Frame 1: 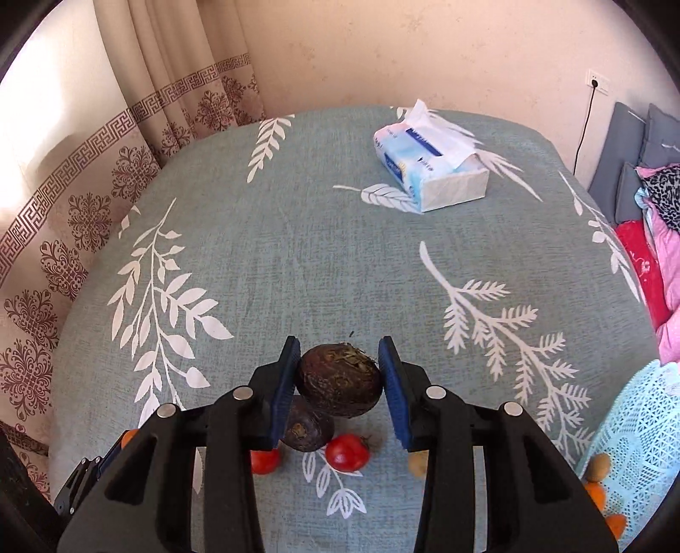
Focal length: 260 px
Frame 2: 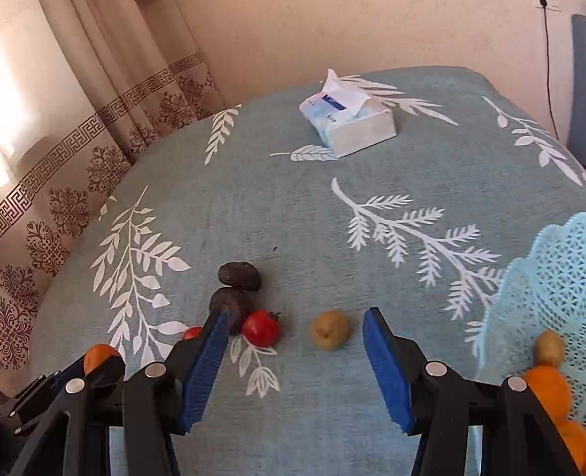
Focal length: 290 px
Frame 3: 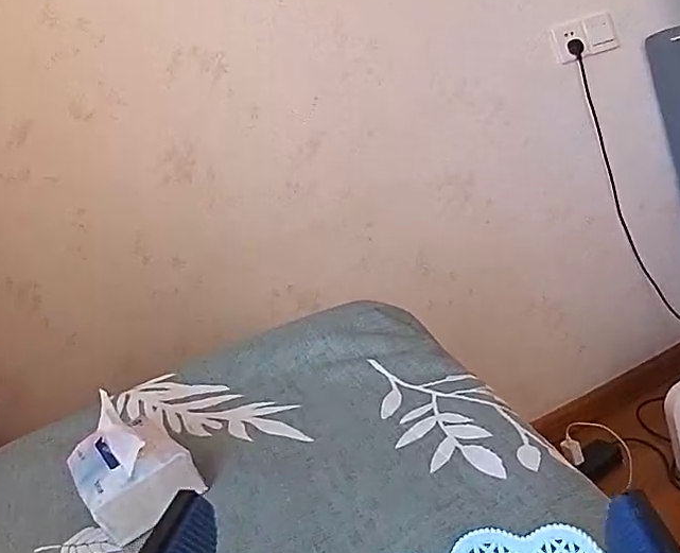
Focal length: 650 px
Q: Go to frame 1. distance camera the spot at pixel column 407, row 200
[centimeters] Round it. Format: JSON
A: {"estimate_cm": 28}
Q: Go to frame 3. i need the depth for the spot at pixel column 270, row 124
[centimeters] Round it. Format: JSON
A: {"estimate_cm": 128}
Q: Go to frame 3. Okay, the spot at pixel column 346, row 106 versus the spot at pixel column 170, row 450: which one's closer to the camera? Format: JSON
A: {"estimate": "spot at pixel column 170, row 450"}
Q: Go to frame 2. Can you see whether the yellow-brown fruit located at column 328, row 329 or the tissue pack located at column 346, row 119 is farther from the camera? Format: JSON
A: {"estimate": "tissue pack"}
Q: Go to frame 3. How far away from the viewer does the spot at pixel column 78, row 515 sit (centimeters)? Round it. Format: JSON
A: {"estimate_cm": 55}
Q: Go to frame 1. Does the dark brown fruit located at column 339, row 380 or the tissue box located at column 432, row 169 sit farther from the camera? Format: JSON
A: {"estimate": "tissue box"}
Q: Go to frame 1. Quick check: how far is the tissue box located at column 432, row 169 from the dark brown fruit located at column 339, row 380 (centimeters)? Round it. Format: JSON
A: {"estimate_cm": 22}
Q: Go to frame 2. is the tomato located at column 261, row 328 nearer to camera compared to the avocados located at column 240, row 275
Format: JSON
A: {"estimate": true}
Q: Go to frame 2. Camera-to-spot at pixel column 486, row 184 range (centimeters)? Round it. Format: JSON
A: {"estimate_cm": 25}
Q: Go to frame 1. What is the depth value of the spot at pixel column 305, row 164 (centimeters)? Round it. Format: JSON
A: {"estimate_cm": 34}
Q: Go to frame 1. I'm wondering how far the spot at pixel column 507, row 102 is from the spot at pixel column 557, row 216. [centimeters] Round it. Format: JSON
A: {"estimate_cm": 92}
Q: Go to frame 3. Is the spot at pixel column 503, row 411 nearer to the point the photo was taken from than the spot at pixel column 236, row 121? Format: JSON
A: {"estimate": true}
